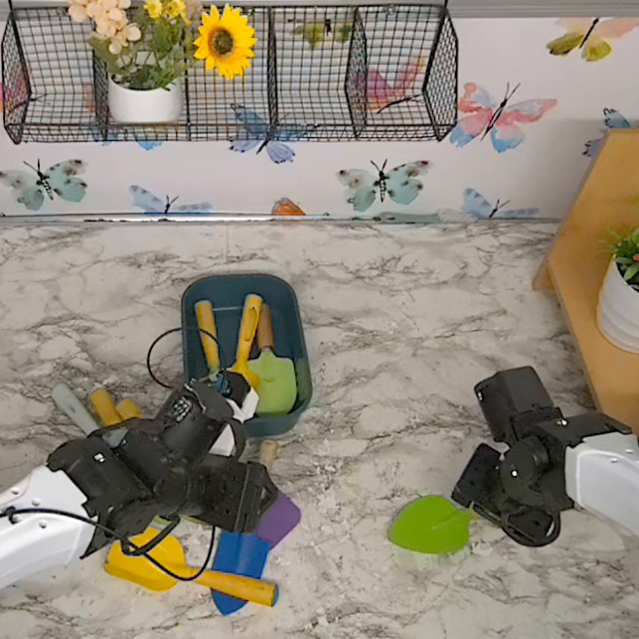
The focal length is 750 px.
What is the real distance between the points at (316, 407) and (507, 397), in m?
0.316
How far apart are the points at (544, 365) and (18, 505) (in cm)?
79.9
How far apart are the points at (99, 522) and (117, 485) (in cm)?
3.2
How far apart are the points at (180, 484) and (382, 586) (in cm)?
34.2
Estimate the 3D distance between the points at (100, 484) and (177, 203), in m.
0.750
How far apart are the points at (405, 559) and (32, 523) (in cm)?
52.6
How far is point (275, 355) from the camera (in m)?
1.049
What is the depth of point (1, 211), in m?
1.264
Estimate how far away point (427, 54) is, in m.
0.988
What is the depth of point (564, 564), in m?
0.885
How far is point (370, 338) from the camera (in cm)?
108.9
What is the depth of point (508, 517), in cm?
78.2
